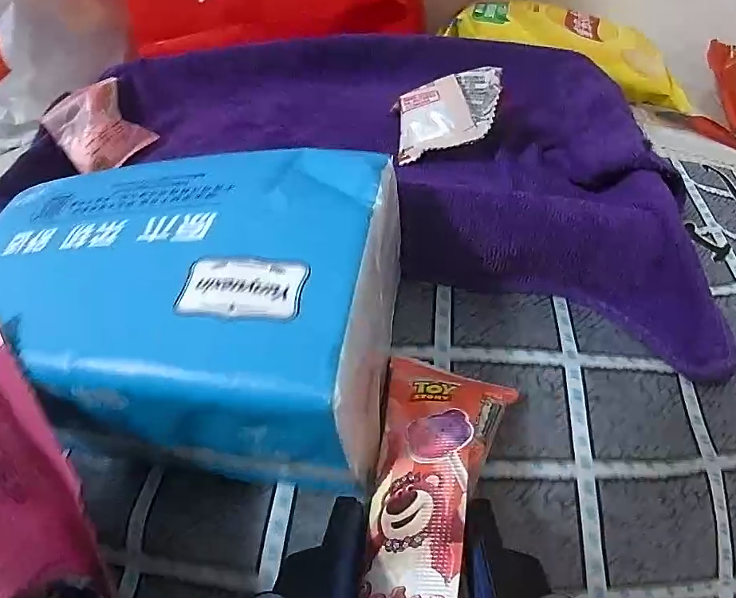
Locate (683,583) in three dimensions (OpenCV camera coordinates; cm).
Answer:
(8.5, 7.3, 9.5)

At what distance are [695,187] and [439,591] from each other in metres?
0.238

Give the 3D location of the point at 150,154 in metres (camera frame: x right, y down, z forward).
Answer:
(-0.136, -0.095, 0.280)

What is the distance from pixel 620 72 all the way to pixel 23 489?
0.392 metres

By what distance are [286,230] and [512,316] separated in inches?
3.54

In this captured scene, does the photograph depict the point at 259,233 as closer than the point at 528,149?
Yes

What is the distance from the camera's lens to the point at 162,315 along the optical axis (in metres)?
0.100

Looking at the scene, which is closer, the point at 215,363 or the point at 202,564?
the point at 215,363

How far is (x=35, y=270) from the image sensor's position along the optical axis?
0.117 metres

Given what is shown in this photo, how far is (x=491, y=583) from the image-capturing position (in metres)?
0.073

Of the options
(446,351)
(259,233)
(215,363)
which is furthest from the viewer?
(446,351)

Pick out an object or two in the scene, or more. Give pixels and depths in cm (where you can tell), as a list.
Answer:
- bear [417,588]: 8.5 cm
- blue plastic-wrapped tissue pack [164,317]: 9.9 cm
- purple fleece cloth [523,182]

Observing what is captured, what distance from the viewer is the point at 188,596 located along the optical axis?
10.7cm

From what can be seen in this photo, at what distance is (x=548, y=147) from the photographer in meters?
0.236

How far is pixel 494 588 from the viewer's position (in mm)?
71

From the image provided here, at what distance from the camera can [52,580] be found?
2.95 inches

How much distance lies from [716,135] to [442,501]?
361 millimetres

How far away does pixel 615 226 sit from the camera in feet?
0.474
